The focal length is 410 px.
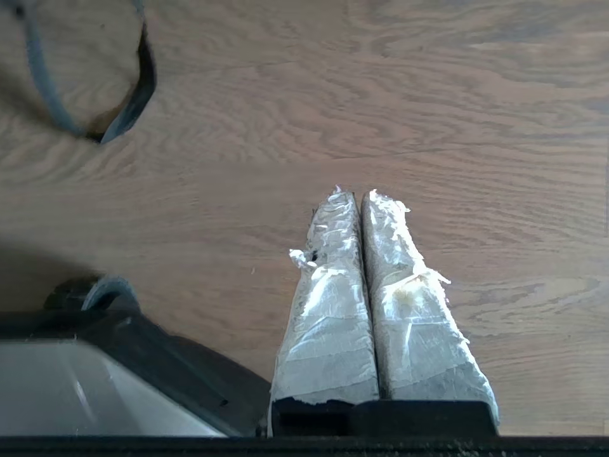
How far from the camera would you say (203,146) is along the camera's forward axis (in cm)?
55.2

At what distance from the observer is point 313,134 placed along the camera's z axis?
534 millimetres

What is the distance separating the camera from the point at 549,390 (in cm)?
53.9

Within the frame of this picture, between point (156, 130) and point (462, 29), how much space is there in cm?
41.7

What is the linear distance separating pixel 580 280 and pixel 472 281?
141 mm

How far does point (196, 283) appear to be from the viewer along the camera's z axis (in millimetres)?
576

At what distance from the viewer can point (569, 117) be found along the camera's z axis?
495mm

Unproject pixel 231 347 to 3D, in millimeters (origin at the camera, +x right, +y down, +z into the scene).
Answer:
(-103, 169, 581)

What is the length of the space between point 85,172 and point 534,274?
0.623m

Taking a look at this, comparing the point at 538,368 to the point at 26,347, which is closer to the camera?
the point at 26,347

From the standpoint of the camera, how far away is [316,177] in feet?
1.772

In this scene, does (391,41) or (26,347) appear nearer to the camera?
(26,347)

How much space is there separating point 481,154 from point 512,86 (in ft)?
0.298

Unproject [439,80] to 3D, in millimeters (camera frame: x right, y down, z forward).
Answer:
(171, -187, 507)

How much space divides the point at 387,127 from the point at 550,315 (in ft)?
1.088

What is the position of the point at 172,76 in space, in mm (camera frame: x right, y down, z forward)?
(-175, -201, 546)

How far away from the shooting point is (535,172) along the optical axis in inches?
19.96

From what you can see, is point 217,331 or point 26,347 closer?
point 26,347

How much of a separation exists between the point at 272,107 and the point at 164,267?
0.873ft

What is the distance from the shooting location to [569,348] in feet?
1.738

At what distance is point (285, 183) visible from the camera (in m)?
0.546
